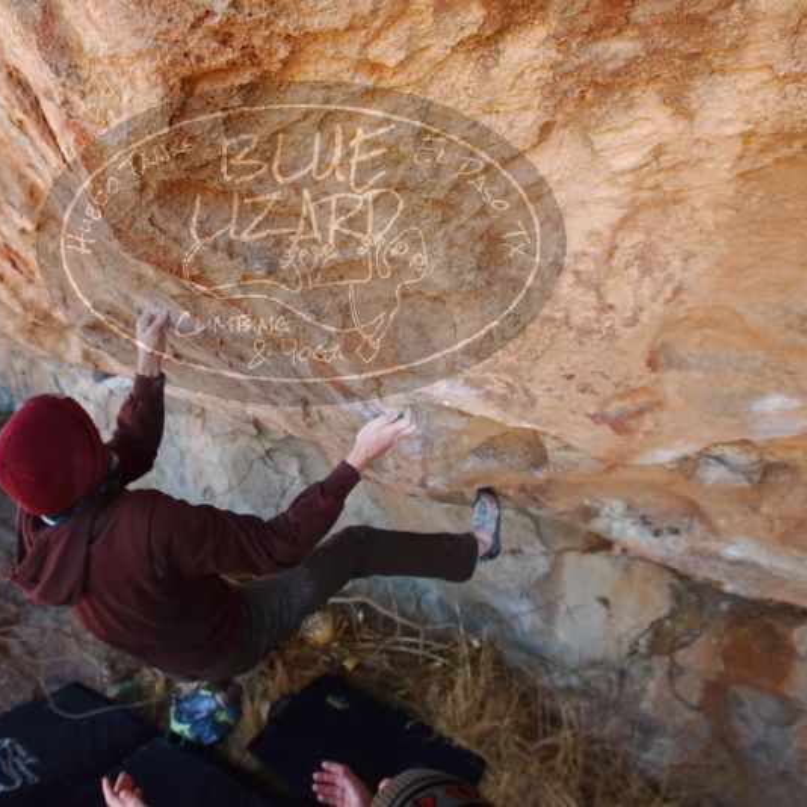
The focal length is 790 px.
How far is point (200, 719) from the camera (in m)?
2.244
